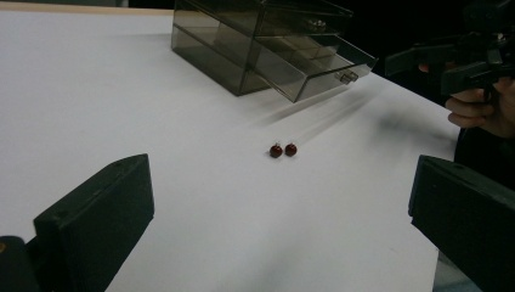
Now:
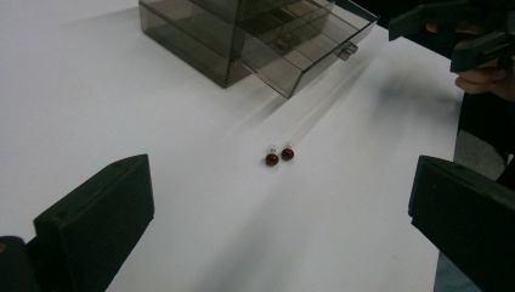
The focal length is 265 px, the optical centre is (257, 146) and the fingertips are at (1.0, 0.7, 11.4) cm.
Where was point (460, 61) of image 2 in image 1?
[449, 84]
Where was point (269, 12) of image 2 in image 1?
[283, 38]
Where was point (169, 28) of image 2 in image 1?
[195, 45]
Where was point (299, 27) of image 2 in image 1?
[307, 58]
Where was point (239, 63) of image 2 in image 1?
[253, 75]
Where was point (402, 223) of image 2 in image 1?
[401, 223]
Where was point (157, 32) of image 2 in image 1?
[184, 50]
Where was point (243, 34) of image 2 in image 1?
[259, 47]
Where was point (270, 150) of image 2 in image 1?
[275, 143]
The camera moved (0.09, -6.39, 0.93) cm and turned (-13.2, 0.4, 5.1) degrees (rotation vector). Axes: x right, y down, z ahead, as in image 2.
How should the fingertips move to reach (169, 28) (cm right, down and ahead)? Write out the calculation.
In image 1: (195, 45)
Lens distortion: small
Without the rotation = (195, 45) rotated by (13.2, -0.4, -5.1) degrees = (172, -26)
Disparity in y = -26 − 28 = -54 px
Pixels from centre = -26 − 146 = -172 px
Depth = (focal length × move down − pixels from centre × move ahead) ÷ disparity = (265 × (-6.39) − (-172) × 0.93) ÷ (-54) = (-1693.35 − (-159.96)) ÷ (-54) = -1533.39 ÷ (-54) = 28.4 cm
Right of the camera = (x − centre x) × depth ÷ focal length = (169 − 257) × 28.4 ÷ 265 = -9.4 cm
Down from the camera = (y − centre y) × depth ÷ focal length = (28 − 146) × 28.4 ÷ 265 = -12.6 cm
From the fingertips = (right, down, depth) − fingertips = (-9.4, -12.6, 28.4) − (1.0, 0.7, 11.4) = (-10.4, -13.3, 17.0) cm
Between the fingers? no
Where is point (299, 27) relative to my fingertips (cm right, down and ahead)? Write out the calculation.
In image 1: (307, 58)
Lens distortion: small
Without the rotation = (307, 58) rotated by (13.2, -0.4, -5.1) degrees = (299, -21)
Disparity in y = -21 − 27 = -48 px
Pixels from centre = -21 − 146 = -167 px
Depth = (focal length × move down − pixels from centre × move ahead) ÷ disparity = (265 × (-6.39) − (-167) × 0.93) ÷ (-48) = (-1693.35 − (-155.31)) ÷ (-48) = -1538.04 ÷ (-48) = 32.0 cm
Right of the camera = (x − centre x) × depth ÷ focal length = (299 − 257) × 32.0 ÷ 265 = 5.1 cm
Down from the camera = (y − centre y) × depth ÷ focal length = (27 − 146) × 32.0 ÷ 265 = -14.4 cm
From the fingertips = (right, down, depth) − fingertips = (5.1, -14.4, 32.0) − (1.0, 0.7, 11.4) = (4.1, -15.1, 20.6) cm
Between the fingers? no
